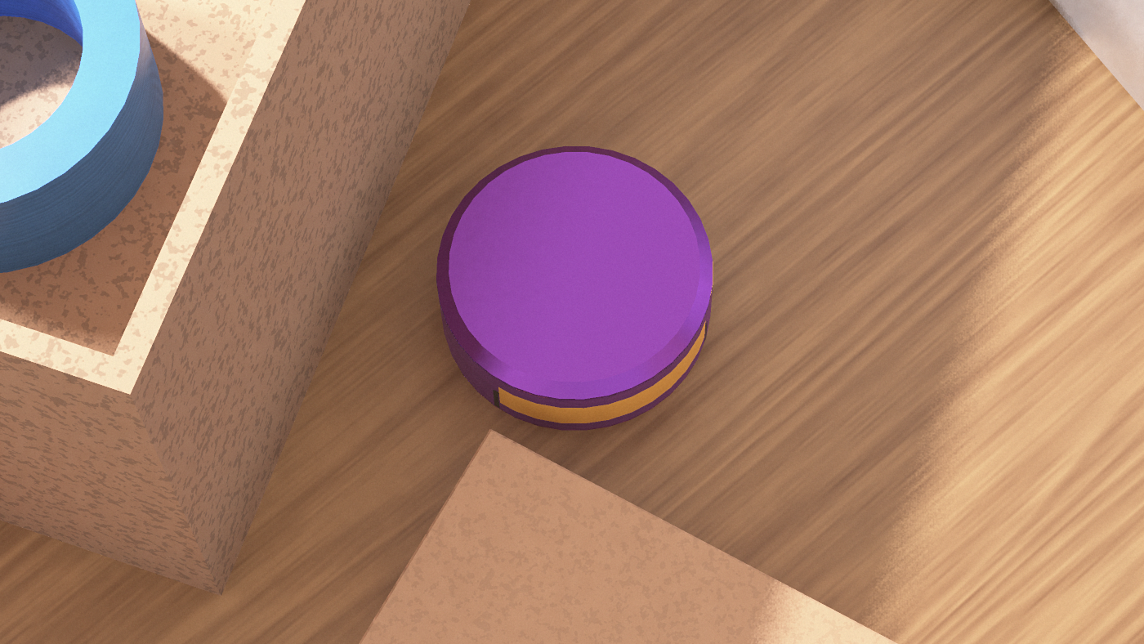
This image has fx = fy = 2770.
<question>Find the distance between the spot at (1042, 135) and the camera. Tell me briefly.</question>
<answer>I'd estimate 90.1 centimetres.</answer>
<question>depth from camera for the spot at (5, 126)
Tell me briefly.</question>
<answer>Roughly 90.5 centimetres.</answer>
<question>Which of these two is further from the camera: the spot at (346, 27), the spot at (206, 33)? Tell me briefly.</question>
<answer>Farther: the spot at (206, 33)</answer>
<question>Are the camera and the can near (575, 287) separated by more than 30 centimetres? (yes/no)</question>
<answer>yes</answer>
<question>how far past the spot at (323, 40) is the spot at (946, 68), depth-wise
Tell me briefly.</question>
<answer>About 15.0 centimetres further away.</answer>
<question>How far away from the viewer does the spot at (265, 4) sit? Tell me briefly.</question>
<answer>Estimated at 92.0 centimetres.</answer>
